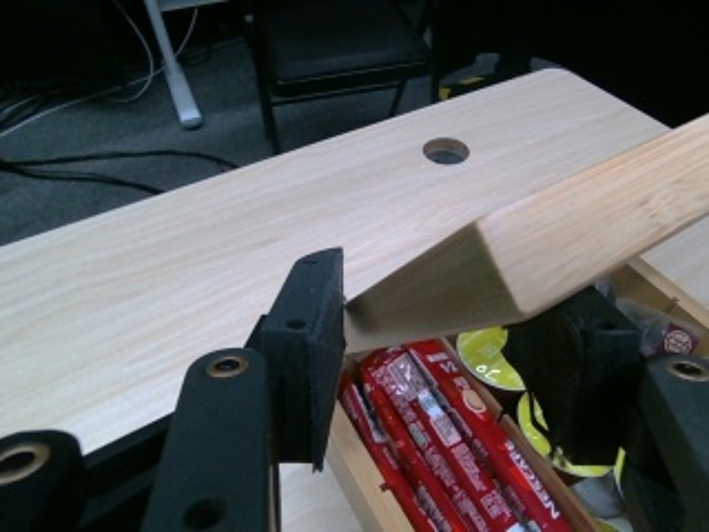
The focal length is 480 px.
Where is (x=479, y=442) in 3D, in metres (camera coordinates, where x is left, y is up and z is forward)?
(-0.061, -0.085, 0.227)

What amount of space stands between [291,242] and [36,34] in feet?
5.24

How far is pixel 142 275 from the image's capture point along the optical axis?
41.2cm

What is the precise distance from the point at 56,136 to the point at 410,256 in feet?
5.68

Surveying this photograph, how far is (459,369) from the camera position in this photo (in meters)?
0.26

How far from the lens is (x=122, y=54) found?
6.247ft

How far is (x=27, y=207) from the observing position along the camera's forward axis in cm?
146.1

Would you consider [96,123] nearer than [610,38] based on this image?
No

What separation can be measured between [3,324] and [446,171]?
0.40 m

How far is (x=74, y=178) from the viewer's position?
1545mm

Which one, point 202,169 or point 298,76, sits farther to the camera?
point 202,169

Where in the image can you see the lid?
(630,218)

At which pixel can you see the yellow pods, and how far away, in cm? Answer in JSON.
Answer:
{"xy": [490, 355], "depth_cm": 25.6}

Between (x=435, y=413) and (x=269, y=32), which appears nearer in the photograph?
(x=435, y=413)

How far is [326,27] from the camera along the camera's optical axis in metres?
1.21

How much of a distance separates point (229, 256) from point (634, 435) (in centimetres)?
38.5

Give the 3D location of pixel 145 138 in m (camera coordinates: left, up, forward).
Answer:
(0.710, 0.434, 1.680)

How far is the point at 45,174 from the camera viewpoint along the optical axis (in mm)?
1566

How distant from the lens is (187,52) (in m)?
2.02
